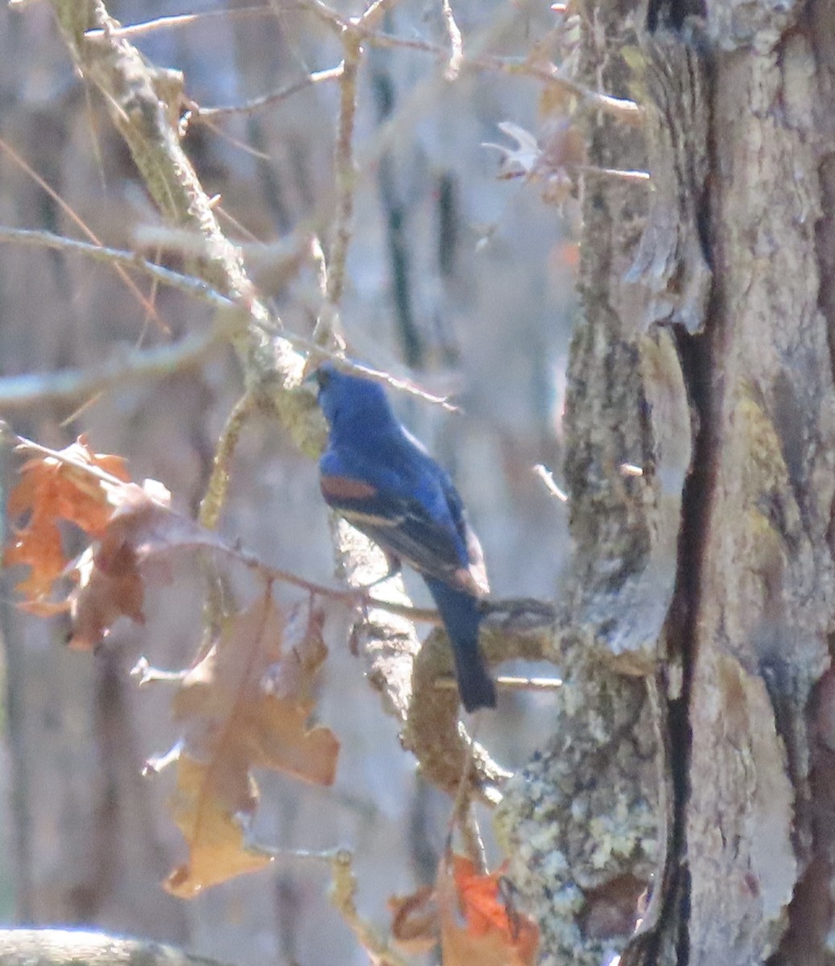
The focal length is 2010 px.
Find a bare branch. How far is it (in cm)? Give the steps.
Pixel: (179, 21)
Edge pixels: (84, 35), (285, 4)
Apparent size = √((285 − 84)² + (35 − 4)²) = 203 px
Physical size ≈ 7.5 cm
Depth = focal length × physical size ÷ apparent size = 2010 × 7.5 ÷ 203 = 74.3 cm
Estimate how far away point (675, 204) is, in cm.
56.4
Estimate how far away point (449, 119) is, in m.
1.03
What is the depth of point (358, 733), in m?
1.04
